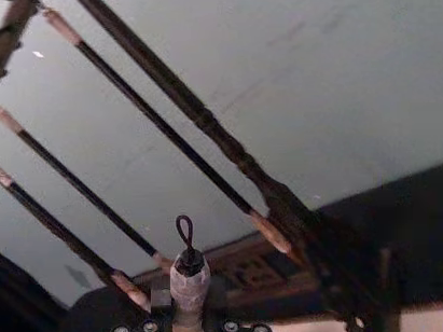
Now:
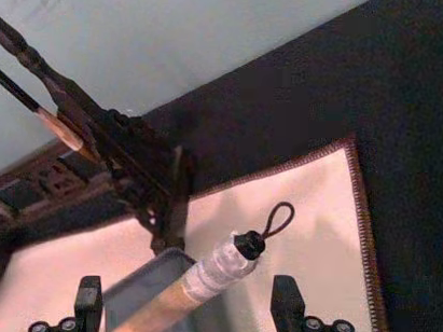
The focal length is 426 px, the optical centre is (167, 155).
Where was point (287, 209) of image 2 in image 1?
out of view
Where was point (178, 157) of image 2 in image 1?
[386, 261]
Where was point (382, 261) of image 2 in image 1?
out of view
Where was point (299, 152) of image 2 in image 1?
out of view
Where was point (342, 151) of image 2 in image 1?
out of view
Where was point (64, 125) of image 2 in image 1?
[273, 227]
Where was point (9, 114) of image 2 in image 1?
[196, 193]
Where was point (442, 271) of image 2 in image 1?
out of view
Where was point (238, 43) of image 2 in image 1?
out of view
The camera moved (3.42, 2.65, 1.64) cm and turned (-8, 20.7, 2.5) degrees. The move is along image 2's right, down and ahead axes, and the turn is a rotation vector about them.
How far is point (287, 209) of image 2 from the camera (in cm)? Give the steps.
Same point in image 1: out of view, so can't triangulate
Depth by eye ≈ 26.8 cm
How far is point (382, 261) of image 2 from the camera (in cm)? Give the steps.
Same point in image 1: out of view, so can't triangulate
Depth by eye ≈ 21.3 cm
